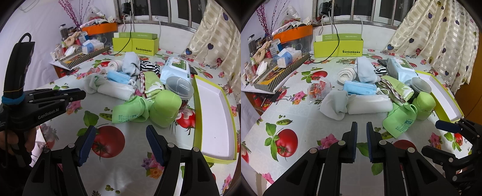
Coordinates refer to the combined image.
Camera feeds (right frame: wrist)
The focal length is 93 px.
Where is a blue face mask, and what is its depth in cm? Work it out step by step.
Pixel: (360, 89)
Edges: (343, 87), (380, 89)
Apparent size = √((380 - 343)² + (89 - 87)²) = 37 px
Actual size ≈ 9.4 cm
Depth = focal length × actual size / apparent size = 93 × 9.4 / 37 = 23.6 cm
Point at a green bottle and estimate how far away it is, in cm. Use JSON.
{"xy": [424, 105], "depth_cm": 16.6}
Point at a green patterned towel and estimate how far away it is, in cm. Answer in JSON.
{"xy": [397, 89], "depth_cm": 23.0}
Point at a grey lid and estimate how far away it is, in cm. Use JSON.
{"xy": [420, 85], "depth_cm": 21.2}
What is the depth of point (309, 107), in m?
0.205
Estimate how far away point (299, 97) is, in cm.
22.4
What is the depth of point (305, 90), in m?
0.245
